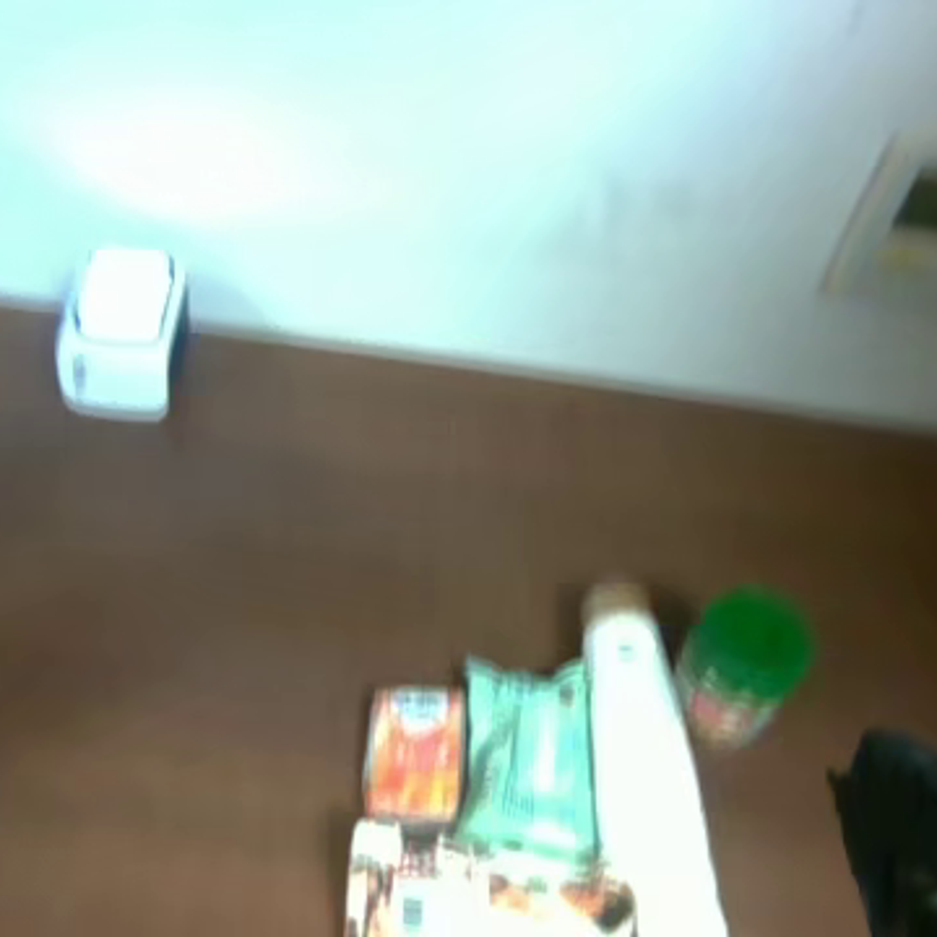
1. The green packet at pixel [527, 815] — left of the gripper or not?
nope
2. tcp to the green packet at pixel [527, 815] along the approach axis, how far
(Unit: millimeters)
272
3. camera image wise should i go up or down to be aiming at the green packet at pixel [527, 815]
down
